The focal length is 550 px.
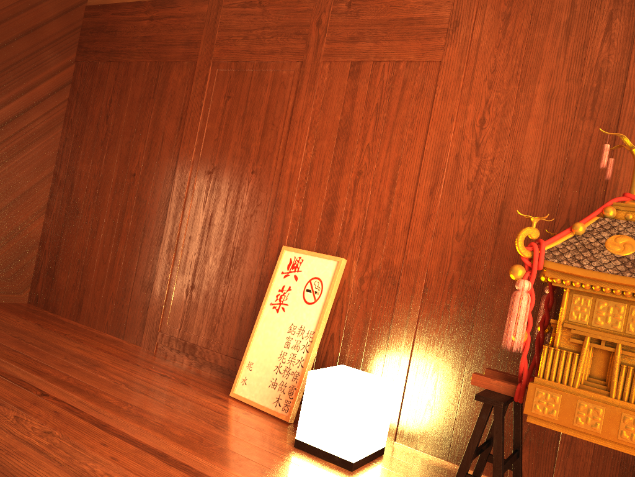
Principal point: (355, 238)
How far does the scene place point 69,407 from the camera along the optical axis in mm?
2207

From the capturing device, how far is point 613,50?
2.23 meters

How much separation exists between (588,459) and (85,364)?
239cm

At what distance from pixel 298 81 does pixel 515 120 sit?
4.02 feet

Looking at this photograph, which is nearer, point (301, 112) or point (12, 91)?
point (301, 112)

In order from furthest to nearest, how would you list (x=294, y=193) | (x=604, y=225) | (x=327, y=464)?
(x=294, y=193) → (x=327, y=464) → (x=604, y=225)

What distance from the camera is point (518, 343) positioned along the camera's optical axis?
173 cm

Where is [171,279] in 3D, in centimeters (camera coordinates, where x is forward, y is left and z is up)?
(330, 111, -24)

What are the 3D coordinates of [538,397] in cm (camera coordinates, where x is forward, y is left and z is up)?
(176, -59, -51)

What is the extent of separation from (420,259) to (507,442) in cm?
86

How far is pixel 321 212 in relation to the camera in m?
2.83

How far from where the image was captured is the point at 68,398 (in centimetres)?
231

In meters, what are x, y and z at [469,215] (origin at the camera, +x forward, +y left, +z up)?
(2.45, -0.51, 0.10)

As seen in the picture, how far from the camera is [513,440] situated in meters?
2.09

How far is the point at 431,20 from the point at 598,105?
90cm

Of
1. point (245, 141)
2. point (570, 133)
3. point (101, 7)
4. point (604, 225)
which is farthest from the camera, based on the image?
point (101, 7)

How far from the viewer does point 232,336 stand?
3035 mm

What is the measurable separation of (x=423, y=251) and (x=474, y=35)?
3.35ft

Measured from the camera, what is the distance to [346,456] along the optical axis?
2.12m

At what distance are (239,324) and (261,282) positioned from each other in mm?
277

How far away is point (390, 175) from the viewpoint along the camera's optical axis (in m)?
2.66

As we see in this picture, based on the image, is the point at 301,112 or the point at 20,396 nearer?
the point at 20,396

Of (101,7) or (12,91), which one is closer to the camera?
(12,91)
